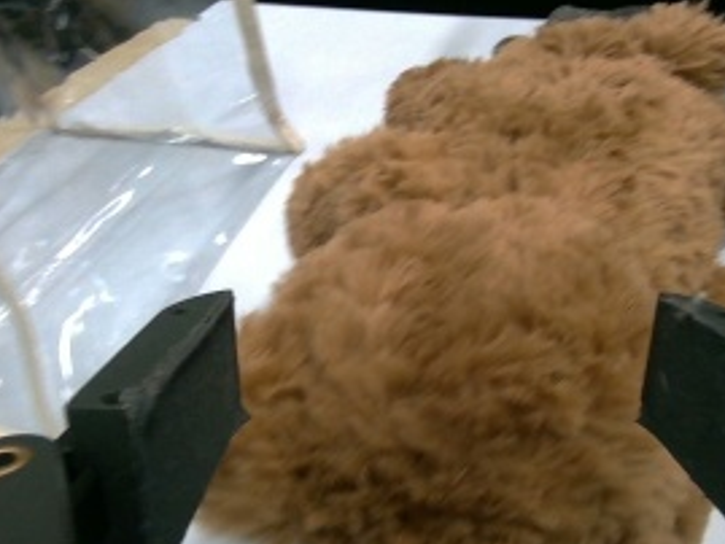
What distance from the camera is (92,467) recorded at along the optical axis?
0.219 feet

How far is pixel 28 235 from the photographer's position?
36.9 cm

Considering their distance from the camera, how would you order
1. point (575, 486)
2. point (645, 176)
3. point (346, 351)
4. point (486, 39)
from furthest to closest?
1. point (486, 39)
2. point (645, 176)
3. point (346, 351)
4. point (575, 486)

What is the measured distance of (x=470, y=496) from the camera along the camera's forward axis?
0.12 m

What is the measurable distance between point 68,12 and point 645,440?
0.42 meters

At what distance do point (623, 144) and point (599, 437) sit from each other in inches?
4.32

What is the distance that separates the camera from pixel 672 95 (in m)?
0.21

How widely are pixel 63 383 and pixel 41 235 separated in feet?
0.41

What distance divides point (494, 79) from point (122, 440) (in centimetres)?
19.7

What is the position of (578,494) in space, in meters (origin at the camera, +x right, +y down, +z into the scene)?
(0.045, 0.046, 0.117)

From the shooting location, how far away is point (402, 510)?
12.5cm

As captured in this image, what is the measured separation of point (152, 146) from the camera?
428 mm

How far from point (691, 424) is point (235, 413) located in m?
0.07

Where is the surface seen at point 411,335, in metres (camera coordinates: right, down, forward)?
(0.011, 0.015, 0.134)

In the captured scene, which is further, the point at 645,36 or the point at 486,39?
the point at 486,39

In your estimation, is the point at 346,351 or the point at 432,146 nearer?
the point at 346,351

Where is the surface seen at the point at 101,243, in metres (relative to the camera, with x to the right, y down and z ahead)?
(-0.155, -0.017, 0.356)

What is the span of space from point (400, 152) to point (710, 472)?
0.515 ft

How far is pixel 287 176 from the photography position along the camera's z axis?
0.38 m

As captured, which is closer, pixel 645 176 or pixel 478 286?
pixel 478 286

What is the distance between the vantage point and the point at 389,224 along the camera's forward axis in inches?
6.53

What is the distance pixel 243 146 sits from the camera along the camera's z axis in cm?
41.0

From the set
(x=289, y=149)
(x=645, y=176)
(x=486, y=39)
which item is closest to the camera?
(x=645, y=176)
